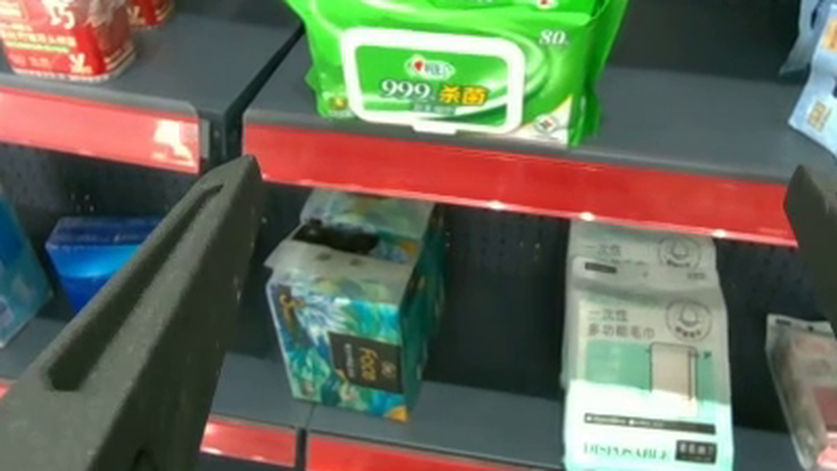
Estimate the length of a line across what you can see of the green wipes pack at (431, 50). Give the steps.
Actual size: about 18.8 cm
Edge pixels: (310, 44), (605, 60)
Apparent size = sqrt((605 - 310)^2 + (60 - 44)^2) = 295 px
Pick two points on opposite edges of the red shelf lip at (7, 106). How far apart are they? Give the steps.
Actual size: about 3.8 cm
Edge pixels: (2, 139), (10, 88)
Apparent size = sqrt((10 - 2)^2 + (139 - 88)^2) = 52 px
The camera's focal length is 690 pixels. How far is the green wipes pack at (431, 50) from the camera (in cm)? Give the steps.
Depth = focal length * actual size / apparent size = 690 * 18.8 / 295 = 44.0 cm
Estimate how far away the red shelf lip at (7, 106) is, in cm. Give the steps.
Depth = focal length * actual size / apparent size = 690 * 3.8 / 52 = 50.4 cm
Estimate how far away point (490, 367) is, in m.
0.80
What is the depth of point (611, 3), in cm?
41.8
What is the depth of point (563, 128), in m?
0.45
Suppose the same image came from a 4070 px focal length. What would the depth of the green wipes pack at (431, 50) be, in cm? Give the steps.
Depth = focal length * actual size / apparent size = 4070 * 18.8 / 295 = 259.4 cm
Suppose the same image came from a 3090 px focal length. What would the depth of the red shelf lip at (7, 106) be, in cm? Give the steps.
Depth = focal length * actual size / apparent size = 3090 * 3.8 / 52 = 225.8 cm
